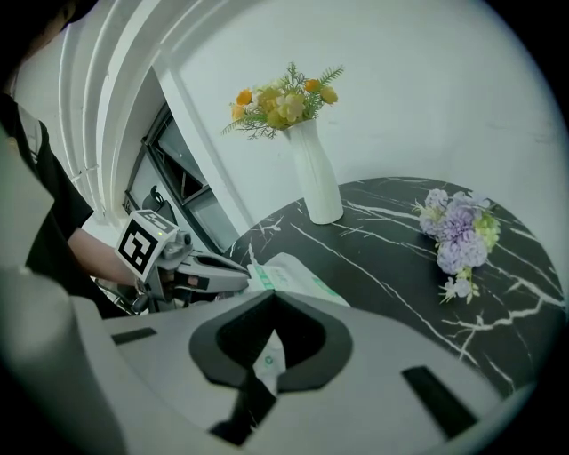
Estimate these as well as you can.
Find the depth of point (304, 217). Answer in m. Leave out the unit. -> 0.409
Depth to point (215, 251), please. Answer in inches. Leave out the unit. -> 63.8
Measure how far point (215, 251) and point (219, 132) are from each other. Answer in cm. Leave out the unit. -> 143.1
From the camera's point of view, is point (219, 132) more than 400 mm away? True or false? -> true
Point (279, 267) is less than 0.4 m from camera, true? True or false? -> true
